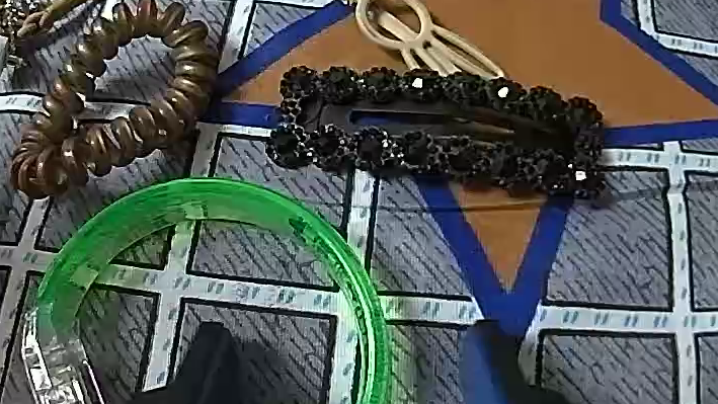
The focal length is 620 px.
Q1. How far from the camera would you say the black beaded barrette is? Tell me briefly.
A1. 14.9 cm, roughly.

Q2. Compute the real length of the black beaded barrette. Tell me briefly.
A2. My estimate is 7.9 cm.

